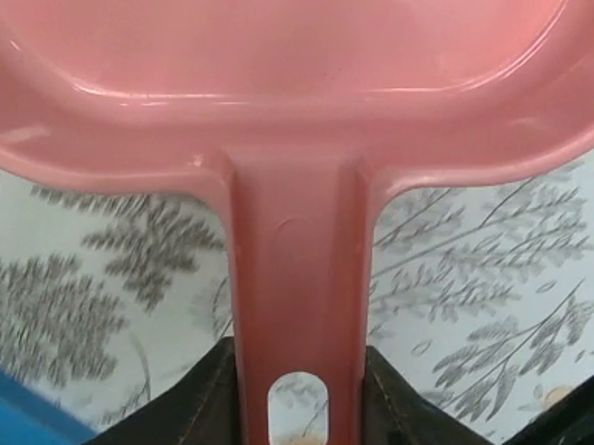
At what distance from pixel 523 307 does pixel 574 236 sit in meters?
0.030

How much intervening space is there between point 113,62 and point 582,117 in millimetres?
89

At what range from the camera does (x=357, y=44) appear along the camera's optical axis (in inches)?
4.97

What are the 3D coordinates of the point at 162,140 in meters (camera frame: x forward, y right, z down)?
(0.117, -0.025, -0.015)

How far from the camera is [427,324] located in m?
0.207

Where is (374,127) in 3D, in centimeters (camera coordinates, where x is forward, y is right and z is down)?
(12.1, 1.5, -1.8)

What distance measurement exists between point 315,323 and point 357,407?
0.023 m

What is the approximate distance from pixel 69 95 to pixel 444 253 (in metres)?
0.120

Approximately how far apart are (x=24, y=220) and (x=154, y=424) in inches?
4.74

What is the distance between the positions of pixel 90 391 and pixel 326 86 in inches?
6.22

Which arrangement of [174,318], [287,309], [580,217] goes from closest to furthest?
[287,309] < [580,217] < [174,318]

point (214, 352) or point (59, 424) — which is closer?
point (214, 352)

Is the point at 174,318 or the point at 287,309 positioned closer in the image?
the point at 287,309

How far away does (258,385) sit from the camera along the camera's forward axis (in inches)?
4.94

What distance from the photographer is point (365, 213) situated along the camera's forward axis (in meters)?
0.109

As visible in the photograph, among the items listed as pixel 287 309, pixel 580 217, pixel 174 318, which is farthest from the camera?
pixel 174 318

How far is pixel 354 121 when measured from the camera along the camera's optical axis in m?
0.123

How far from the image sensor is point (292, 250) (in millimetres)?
116

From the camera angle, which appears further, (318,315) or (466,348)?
(466,348)

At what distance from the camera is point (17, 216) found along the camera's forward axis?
0.188 metres

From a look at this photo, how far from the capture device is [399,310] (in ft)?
0.670

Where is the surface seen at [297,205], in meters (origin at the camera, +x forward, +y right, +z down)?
(0.114, 0.000, -0.003)

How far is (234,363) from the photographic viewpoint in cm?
13.1
